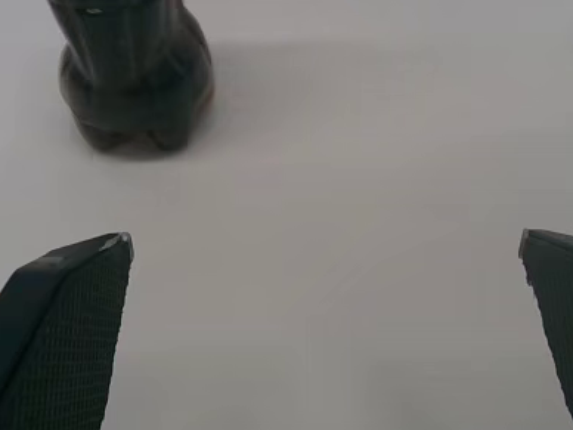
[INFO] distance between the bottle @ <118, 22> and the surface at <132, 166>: 53 millimetres.
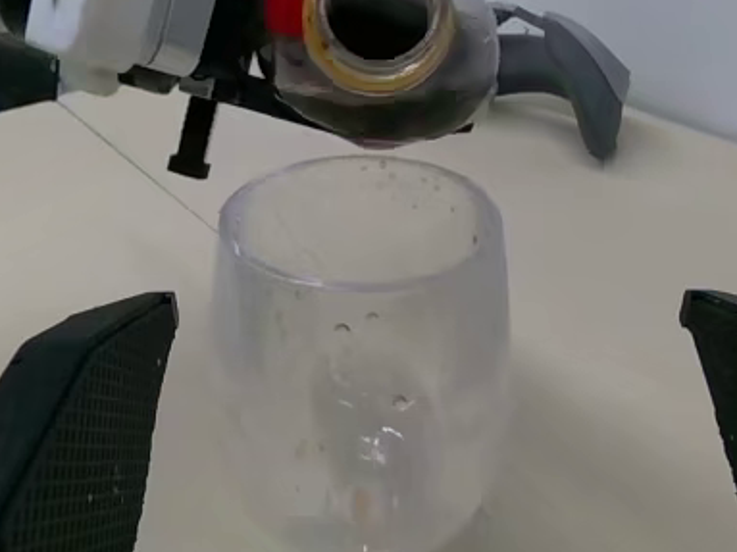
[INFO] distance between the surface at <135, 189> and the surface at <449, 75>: 389 millimetres.
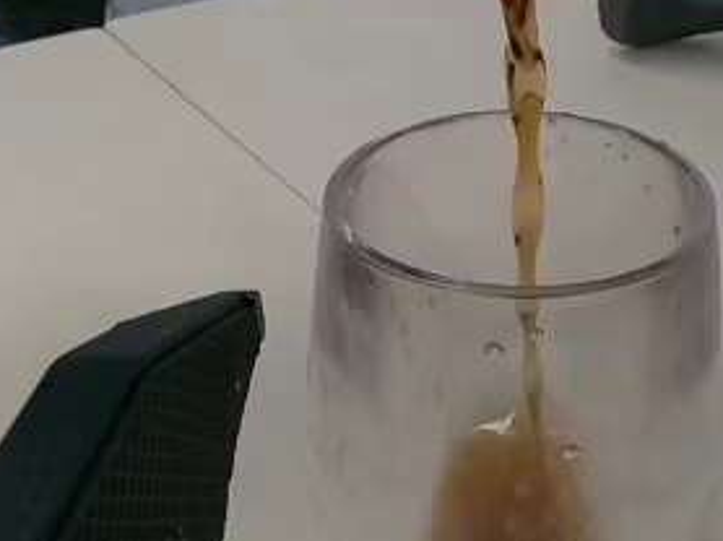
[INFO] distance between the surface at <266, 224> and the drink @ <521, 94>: 316 millimetres.
